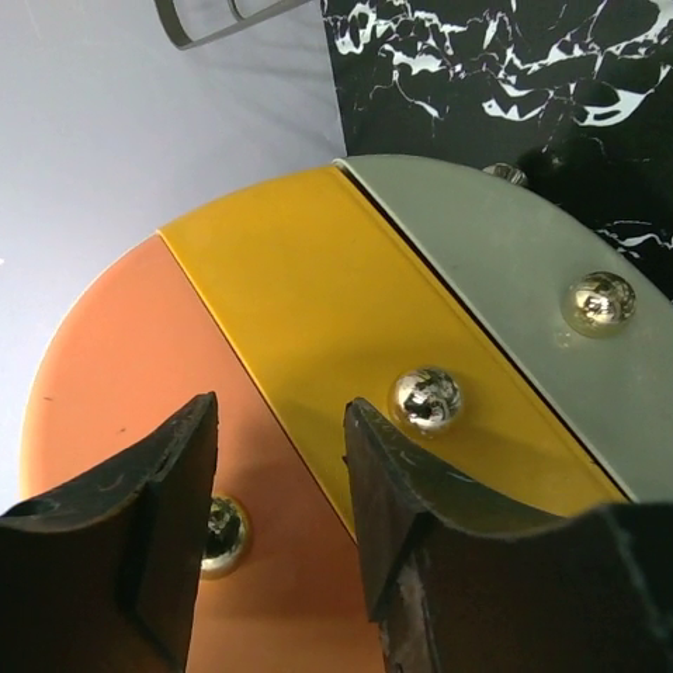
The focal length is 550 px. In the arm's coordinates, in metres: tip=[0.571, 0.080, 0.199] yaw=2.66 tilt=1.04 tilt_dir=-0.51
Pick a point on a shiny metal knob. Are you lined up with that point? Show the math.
Shiny metal knob: pixel (219, 530)
Spot straight below the gripper: (592, 264)
Error right in the image: about 0.016 m (as if seen from straight overhead; perspective puts the point's pixel left of the landing spot)
Error up in the image: about -0.012 m
Image right, in the arm's axes = (cos(yaw), sin(yaw)) = (cos(2.66), sin(2.66)) = (-0.886, 0.463)
Image up, in the arm's axes = (-sin(yaw), cos(yaw)) = (-0.463, -0.886)
Move = error right * image right + error up * image up = 0.016 * (-0.886, 0.463) + (-0.012) * (-0.463, -0.886) = (-0.009, 0.018) m
Goal = tip + move = (0.571, 0.080) + (-0.009, 0.018) = (0.562, 0.098) m
Length of the move = sqrt((-0.009)^2 + 0.018^2) = 0.02012 m
Lined up (within 0.02 m)? 0.02012 >= 0.02, so no
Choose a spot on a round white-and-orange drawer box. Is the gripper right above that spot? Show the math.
Round white-and-orange drawer box: pixel (104, 364)
Spot straight below the gripper: (592, 264)
Error right in the image: about -0.047 m
Error up in the image: about -0.008 m
Image right, in the arm's axes = (cos(yaw), sin(yaw)) = (cos(2.66), sin(2.66)) = (-0.886, 0.463)
Image up, in the arm's axes = (-sin(yaw), cos(yaw)) = (-0.463, -0.886)
Move = error right * image right + error up * image up = -0.047 * (-0.886, 0.463) + (-0.008) * (-0.463, -0.886) = (0.045, -0.015) m
Goal = tip + move = (0.571, 0.080) + (0.045, -0.015) = (0.616, 0.065) m
Length of the move = sqrt(0.045^2 + (-0.015)^2) = 0.047 m
Lined up (within 0.02 m)? 0.047 >= 0.02, so no
